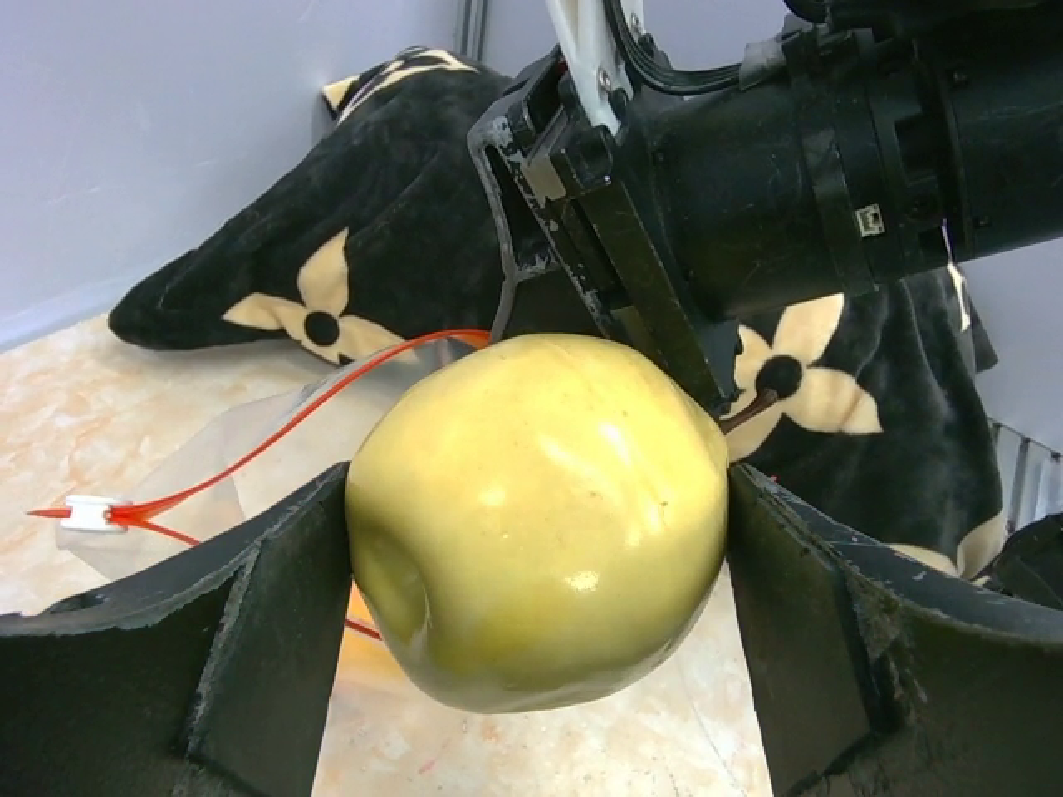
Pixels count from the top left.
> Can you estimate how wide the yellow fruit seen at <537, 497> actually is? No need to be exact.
About 7 cm, judging by the image.
